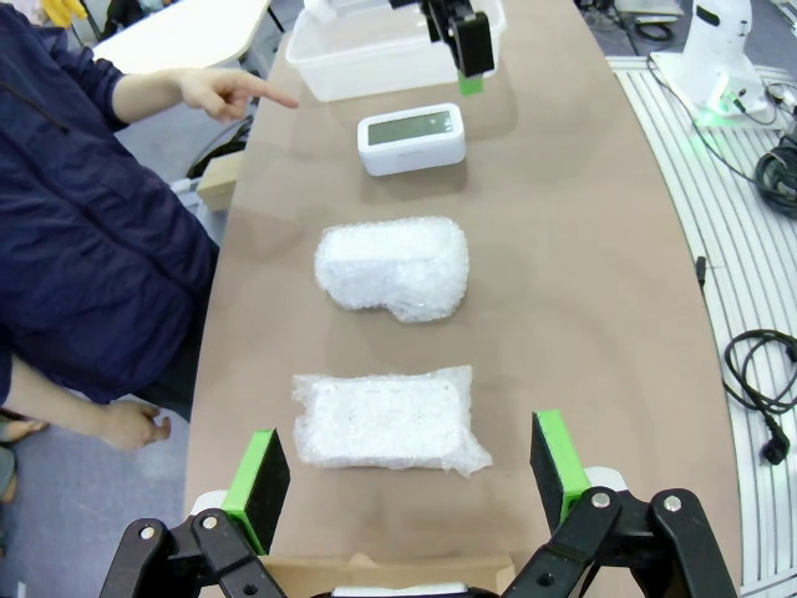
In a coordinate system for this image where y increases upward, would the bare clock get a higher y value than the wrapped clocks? yes
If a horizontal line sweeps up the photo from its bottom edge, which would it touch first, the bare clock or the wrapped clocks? the wrapped clocks
